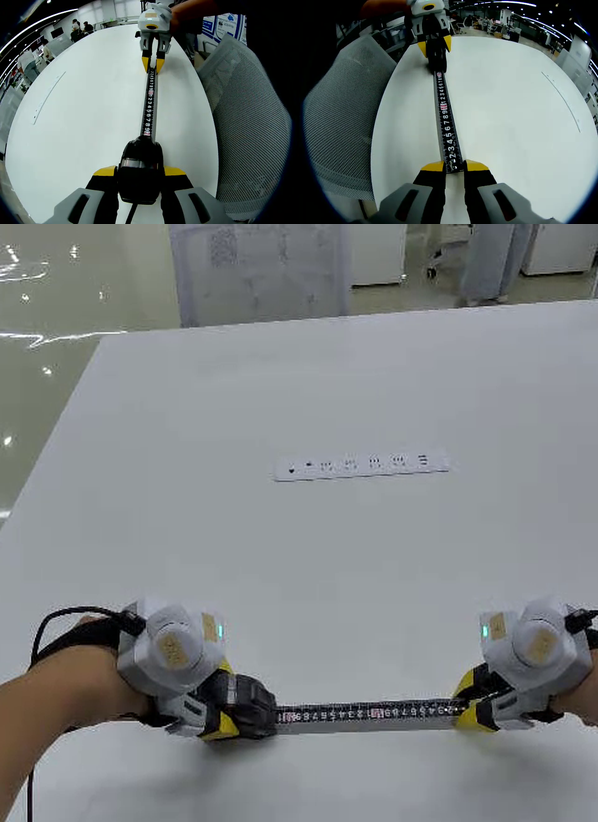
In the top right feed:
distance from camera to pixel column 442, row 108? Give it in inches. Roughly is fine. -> Around 7 inches.
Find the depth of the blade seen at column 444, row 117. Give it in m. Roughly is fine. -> The blade seen at column 444, row 117 sits about 0.16 metres away.
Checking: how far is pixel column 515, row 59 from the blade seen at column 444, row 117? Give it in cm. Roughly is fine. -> Roughly 39 centimetres.
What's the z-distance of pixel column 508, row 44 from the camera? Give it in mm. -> 440 millimetres, roughly.
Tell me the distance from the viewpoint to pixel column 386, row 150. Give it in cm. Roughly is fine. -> About 14 centimetres.
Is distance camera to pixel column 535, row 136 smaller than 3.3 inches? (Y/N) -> N
